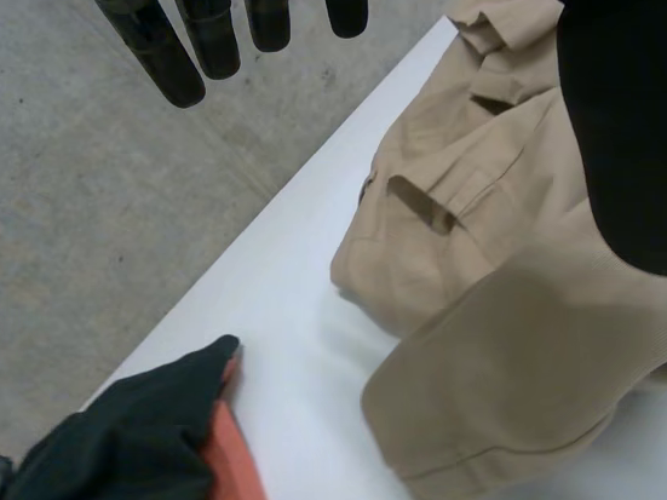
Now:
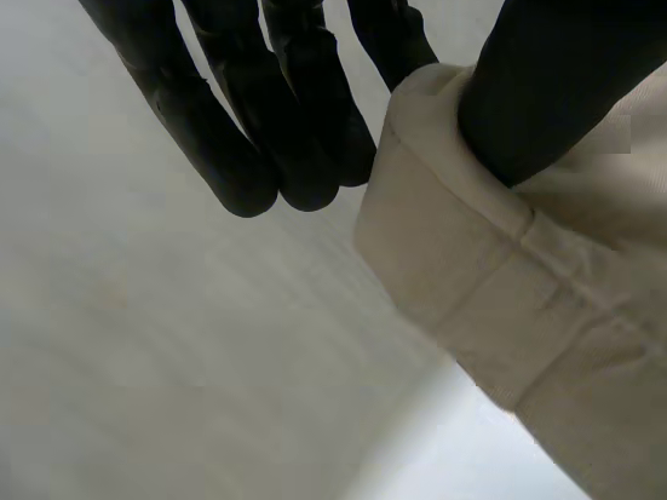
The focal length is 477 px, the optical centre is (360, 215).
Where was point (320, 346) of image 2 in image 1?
[133, 182]
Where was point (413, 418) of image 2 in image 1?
[228, 251]
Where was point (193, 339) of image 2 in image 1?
out of view
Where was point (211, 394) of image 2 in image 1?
[10, 223]
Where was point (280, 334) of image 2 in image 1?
[88, 167]
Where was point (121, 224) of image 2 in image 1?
out of view
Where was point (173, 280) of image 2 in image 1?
out of view
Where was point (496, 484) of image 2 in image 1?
[279, 276]
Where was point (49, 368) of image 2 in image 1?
out of view
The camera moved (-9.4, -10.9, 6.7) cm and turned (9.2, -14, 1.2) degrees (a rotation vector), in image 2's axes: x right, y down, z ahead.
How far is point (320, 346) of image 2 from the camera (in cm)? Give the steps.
In image 1: (133, 182)
Lens distortion: small
Without the rotation = (133, 182) rotated by (-9.2, 14, -1.2) degrees = (263, 262)
Parallax in y = 262 - 346 = -84 px
Pixels from centre = 262 - 215 = 47 px
Depth = (focal length * move down - pixels from centre * move ahead) / parallax = (477 * (-10.9) - 47 * 6.7) / (-84) = (-5199.3 - 314.9) / (-84) = -5514.2 / (-84) = 65.6 cm
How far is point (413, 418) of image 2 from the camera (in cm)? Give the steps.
In image 1: (228, 251)
Lens distortion: small
Without the rotation = (228, 251) rotated by (-9.2, 14, -1.2) degrees = (348, 329)
Parallax in y = 329 - 418 = -89 px
Pixels from centre = 329 - 215 = 114 px
Depth = (focal length * move down - pixels from centre * move ahead) / parallax = (477 * (-10.9) - 114 * 6.7) / (-89) = (-5199.3 - 763.8) / (-89) = -5963.1 / (-89) = 67.0 cm
